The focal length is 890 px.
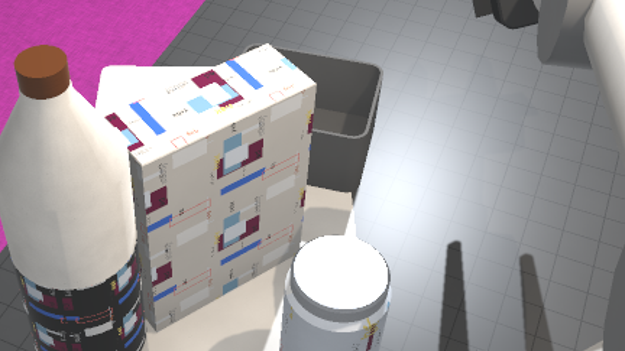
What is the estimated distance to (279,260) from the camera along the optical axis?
79.5 cm

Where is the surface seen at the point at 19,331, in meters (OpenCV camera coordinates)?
(-0.245, 0.132, 0.726)

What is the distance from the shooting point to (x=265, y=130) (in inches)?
26.08

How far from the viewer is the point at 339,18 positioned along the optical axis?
1065 millimetres

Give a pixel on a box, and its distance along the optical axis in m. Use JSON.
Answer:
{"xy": [217, 178], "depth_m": 0.660}

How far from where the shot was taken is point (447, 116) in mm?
955

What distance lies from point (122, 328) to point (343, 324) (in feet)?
0.52

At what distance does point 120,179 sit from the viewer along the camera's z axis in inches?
21.28

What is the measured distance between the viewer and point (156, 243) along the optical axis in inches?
25.98

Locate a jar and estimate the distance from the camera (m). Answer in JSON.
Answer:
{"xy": [333, 321], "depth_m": 0.618}

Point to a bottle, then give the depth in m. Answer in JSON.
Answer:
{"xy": [71, 234], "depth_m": 0.535}

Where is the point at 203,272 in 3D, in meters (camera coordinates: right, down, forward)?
(-0.089, 0.079, 0.726)

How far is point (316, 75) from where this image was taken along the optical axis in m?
0.92

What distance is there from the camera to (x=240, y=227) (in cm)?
72.1
